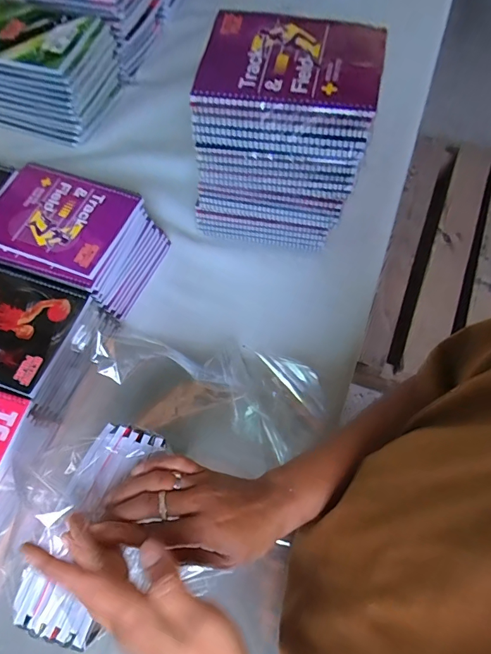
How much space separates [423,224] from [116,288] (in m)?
1.26

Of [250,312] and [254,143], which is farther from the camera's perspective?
[250,312]

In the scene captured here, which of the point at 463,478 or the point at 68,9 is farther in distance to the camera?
the point at 68,9

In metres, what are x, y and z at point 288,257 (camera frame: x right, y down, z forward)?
(0.063, -0.097, 0.658)

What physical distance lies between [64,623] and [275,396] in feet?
1.14

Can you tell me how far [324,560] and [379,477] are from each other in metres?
0.08

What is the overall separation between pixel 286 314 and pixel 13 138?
0.62 metres

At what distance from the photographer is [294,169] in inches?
21.45

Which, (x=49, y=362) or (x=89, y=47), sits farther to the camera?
(x=89, y=47)

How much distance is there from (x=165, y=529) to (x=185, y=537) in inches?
0.58

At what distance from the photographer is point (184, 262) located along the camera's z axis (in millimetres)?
653

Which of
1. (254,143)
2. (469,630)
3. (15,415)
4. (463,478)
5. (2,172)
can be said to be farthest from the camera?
(2,172)

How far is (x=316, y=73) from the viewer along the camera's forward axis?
0.49 metres

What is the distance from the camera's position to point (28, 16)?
77.5 centimetres

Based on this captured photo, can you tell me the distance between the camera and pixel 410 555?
220mm

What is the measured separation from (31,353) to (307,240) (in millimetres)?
413

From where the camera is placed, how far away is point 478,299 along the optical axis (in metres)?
1.37

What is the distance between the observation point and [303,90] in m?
0.49

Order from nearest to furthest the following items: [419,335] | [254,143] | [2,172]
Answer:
1. [254,143]
2. [2,172]
3. [419,335]

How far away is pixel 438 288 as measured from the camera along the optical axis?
1404 mm

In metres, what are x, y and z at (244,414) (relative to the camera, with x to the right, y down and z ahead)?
(-0.002, 0.120, 0.533)

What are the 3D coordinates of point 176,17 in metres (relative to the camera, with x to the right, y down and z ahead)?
(-0.149, -0.626, 0.978)

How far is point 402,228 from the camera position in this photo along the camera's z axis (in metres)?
1.50
